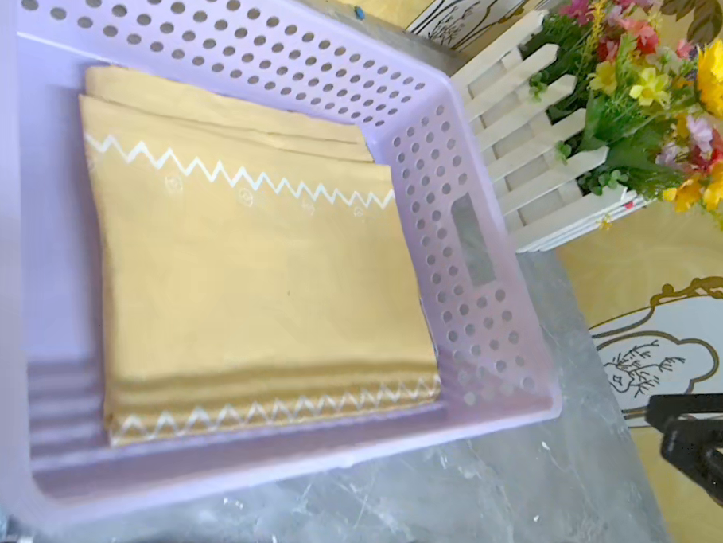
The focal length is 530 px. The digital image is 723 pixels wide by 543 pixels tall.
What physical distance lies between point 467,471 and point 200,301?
0.249 m

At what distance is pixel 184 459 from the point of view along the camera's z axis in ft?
0.856

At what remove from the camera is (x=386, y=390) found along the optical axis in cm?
36.0

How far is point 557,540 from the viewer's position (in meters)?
0.469

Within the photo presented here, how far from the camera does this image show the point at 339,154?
415mm

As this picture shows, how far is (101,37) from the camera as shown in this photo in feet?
0.976

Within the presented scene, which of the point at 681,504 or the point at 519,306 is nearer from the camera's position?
the point at 519,306

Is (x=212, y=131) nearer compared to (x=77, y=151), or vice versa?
(x=77, y=151)

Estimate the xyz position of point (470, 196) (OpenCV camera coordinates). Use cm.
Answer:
(8.0, -5.4, 42.9)

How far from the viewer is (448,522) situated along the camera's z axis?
38.4 centimetres

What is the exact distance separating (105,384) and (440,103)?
0.333 m

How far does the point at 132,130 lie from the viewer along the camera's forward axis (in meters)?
0.277

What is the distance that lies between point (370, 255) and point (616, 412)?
394 millimetres

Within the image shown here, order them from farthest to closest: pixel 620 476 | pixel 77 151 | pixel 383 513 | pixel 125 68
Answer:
pixel 620 476, pixel 383 513, pixel 125 68, pixel 77 151

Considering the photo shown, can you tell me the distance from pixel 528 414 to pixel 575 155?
301mm

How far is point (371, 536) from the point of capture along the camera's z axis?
0.332 metres

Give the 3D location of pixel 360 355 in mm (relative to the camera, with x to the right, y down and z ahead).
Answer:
(-3, 51, 352)

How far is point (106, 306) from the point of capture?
0.242 m

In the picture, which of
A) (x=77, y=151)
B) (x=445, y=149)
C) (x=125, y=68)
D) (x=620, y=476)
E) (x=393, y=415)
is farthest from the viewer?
(x=620, y=476)

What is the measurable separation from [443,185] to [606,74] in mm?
192

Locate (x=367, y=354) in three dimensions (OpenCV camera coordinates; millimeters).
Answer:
(1, 51, 356)

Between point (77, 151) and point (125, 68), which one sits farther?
point (125, 68)

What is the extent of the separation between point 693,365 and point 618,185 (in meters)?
0.270
